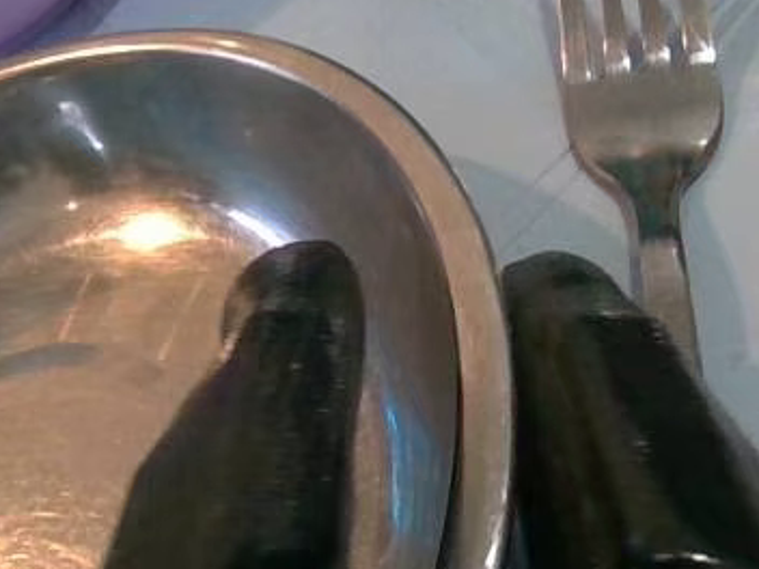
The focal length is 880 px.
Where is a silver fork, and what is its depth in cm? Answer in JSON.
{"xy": [639, 93], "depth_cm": 13.2}
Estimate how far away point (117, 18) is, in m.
0.218
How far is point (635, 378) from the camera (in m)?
0.077
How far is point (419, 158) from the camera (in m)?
0.109
